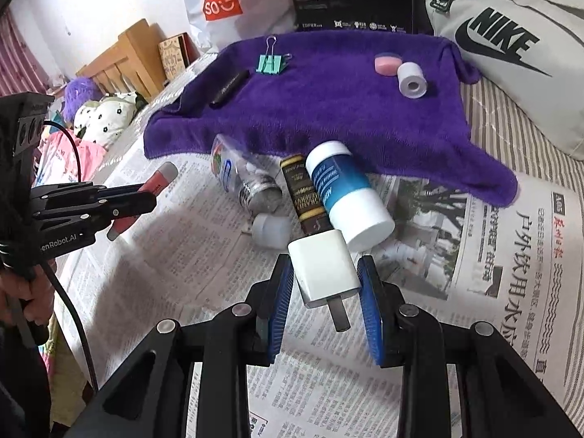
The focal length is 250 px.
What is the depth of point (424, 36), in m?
0.257
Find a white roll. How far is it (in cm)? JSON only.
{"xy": [412, 84], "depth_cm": 23.1}
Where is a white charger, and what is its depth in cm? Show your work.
Position in the image: (325, 273)
Opposite edges: (300, 291), (356, 273)
Span in pixels = √((356 - 300)² + (291 - 273)²) = 59 px
True span ≈ 2.5 cm
Distance = focal length · true span / span in pixels = 250 · 2.5 / 59 = 10.6 cm
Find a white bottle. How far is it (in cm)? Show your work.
Position in the image: (357, 212)
Opposite edges: (325, 208), (368, 182)
Span in pixels = √((368 - 325)² + (208 - 182)²) = 50 px
True span ≈ 3.2 cm
Distance = focal length · true span / span in pixels = 250 · 3.2 / 50 = 16.0 cm
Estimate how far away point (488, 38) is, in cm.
20.2
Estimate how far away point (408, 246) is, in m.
0.164
